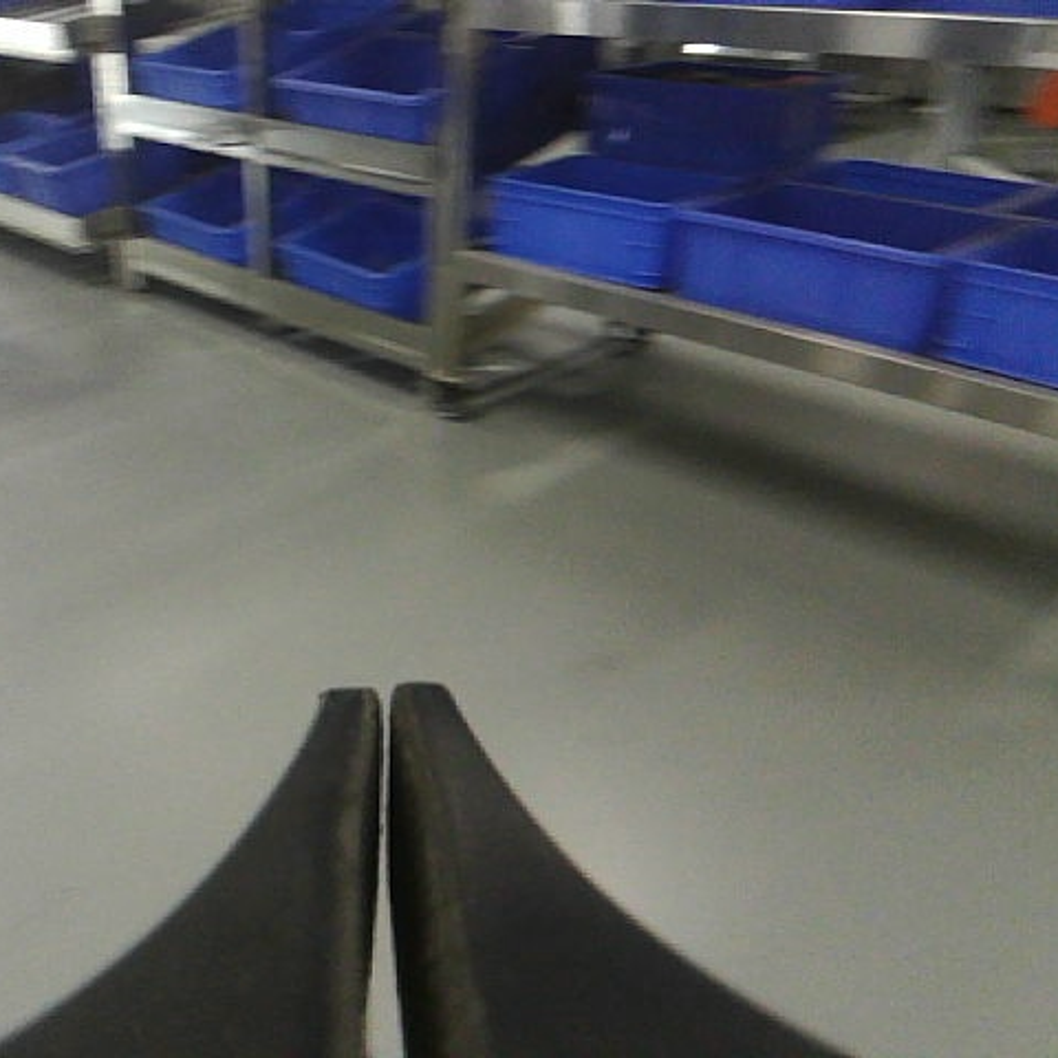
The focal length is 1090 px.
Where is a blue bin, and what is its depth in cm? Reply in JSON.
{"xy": [823, 258], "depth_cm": 183.8}
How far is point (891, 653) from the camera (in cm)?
172.4
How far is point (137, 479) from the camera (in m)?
2.265
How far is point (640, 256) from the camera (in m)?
2.109
